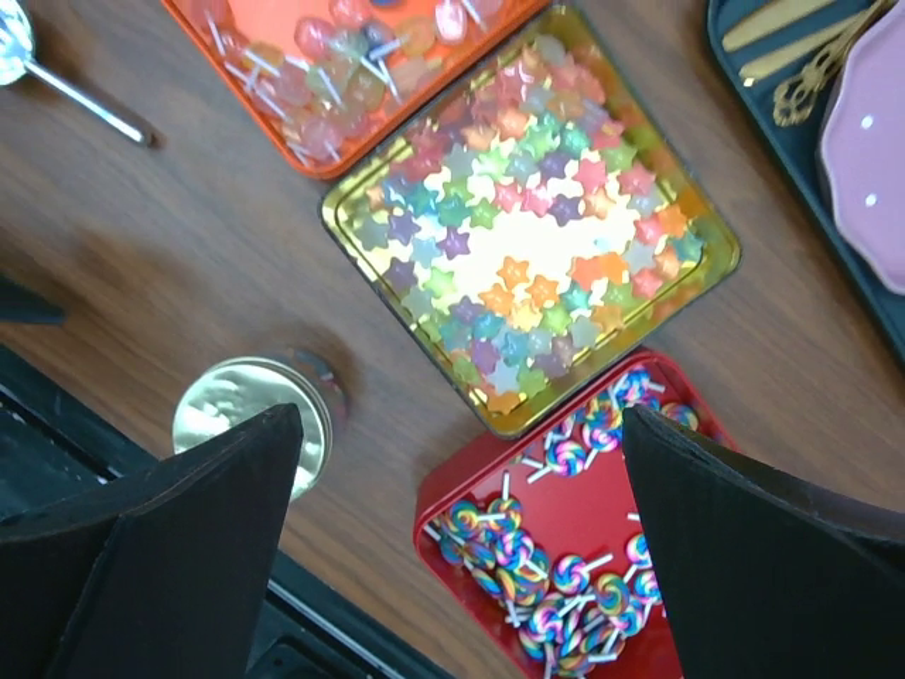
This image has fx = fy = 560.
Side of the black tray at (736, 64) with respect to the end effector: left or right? Right.
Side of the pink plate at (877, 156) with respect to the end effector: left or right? Right.
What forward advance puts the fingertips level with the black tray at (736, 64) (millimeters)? About 257 millimeters.
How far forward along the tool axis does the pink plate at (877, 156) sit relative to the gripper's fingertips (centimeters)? About 22.2 centimeters.
